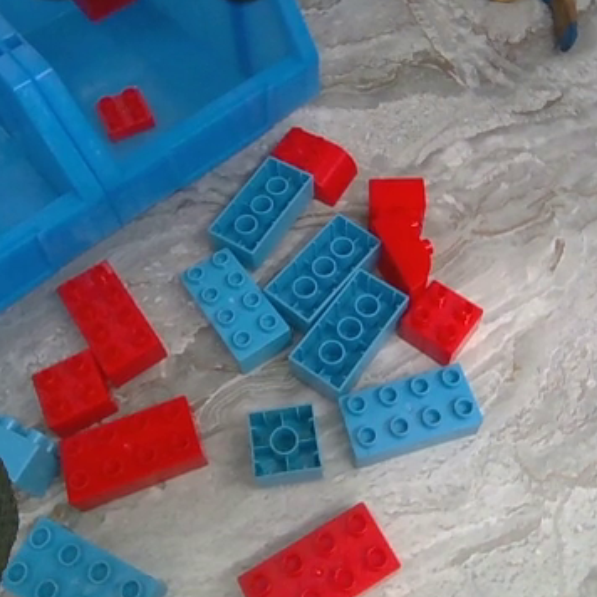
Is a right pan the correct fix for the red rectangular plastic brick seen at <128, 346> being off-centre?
no
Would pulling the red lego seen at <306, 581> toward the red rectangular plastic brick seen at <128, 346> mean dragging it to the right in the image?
no
